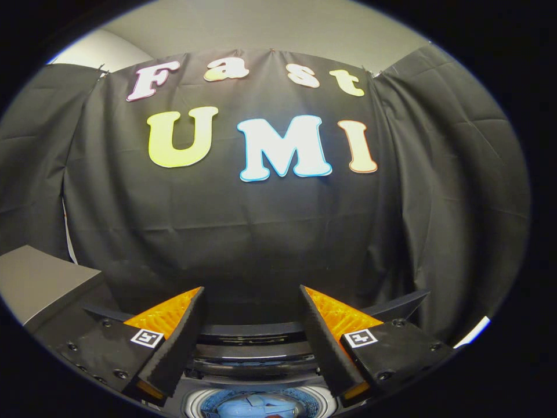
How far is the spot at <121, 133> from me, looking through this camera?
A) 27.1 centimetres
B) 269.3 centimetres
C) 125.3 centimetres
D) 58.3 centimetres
D
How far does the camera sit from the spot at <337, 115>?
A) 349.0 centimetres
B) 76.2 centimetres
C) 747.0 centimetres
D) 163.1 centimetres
B
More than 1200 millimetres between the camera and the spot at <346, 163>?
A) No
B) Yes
A
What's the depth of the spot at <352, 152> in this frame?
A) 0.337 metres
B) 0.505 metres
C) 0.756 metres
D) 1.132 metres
C
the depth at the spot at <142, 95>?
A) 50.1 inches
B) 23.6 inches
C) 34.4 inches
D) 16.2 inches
B
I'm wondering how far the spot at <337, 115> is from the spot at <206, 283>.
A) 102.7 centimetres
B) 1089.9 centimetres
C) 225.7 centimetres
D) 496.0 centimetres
A
